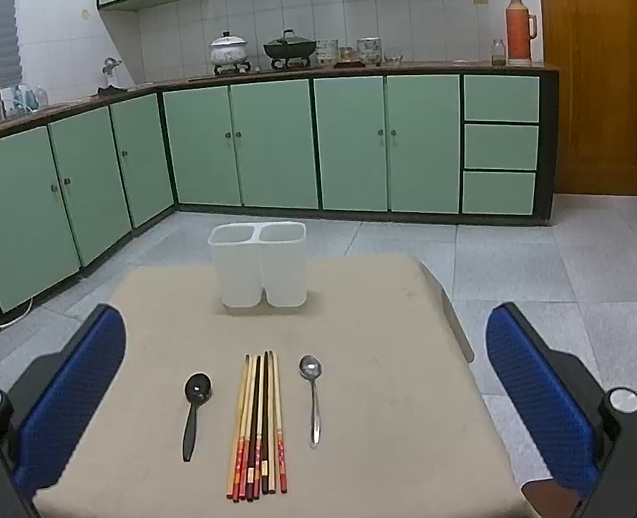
Q: How far away does point <343, 39> sit from the point where this was shot? A rough figure will do. Tell me briefly.
A: Maybe 2.4m.
Q: By how much does the camera's distance to point <154, 13> exceed its distance to point <315, 430>? A rough figure will do. Tell me briefly.
A: Just about 2.1m.
Q: How far away does point <635, 238> sit from the point where this was shot? A rough figure will do. Answer in a sentence.
A: The camera is 1.8m from point <635, 238>.
Q: distance camera point <373, 71>
A rough figure will do. Tell me briefly.
A: Roughly 1.9m from the viewpoint.
Q: Please tell me the depth of point <451, 140> as seen from the camera. A rough figure will do. Tell me briefly.
A: Approximately 2.0m.
Q: Taking depth into account, what's the distance between point <343, 39> and point <635, 238>? A rough figure will do. Tell me briefly.
A: 2.0m
